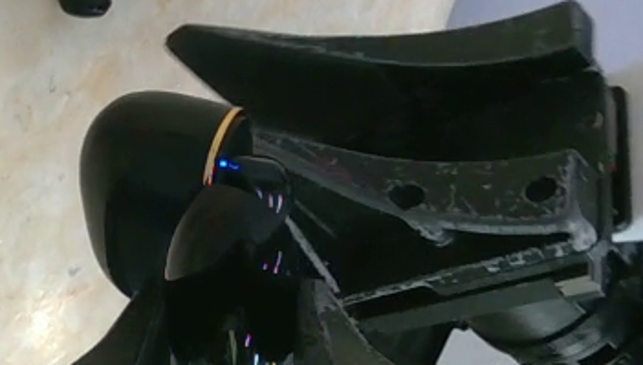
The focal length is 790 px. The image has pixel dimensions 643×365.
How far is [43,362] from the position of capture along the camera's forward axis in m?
0.373

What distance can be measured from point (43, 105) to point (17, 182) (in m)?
0.032

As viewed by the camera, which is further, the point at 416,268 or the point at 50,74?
the point at 50,74

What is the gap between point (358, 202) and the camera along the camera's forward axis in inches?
9.01

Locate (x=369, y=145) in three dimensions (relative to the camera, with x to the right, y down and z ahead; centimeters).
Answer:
(1.4, -1.2, 25.4)

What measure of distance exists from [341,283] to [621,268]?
0.300ft

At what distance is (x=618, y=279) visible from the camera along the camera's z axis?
259mm

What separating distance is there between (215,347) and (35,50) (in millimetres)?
187

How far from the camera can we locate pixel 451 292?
22.7cm

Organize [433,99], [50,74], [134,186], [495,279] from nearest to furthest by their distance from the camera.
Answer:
[134,186] → [495,279] → [433,99] → [50,74]

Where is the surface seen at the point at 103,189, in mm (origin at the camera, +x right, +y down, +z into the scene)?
(-40, 1, 142)

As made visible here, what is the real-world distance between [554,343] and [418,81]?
0.094 metres

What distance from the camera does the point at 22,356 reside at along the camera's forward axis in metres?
0.353

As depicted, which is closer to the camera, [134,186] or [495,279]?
[134,186]

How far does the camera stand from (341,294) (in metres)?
0.236

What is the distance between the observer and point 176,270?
0.128m

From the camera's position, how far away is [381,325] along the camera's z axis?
24.8cm

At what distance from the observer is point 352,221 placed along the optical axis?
23.3 cm

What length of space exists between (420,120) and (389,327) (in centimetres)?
6.4

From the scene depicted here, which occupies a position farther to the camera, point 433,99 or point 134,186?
point 433,99

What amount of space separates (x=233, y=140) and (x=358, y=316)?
118 mm

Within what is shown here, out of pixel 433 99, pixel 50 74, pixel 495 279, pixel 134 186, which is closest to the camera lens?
pixel 134 186

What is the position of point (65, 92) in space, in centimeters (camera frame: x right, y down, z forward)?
(-10.1, -3.5, 30.2)
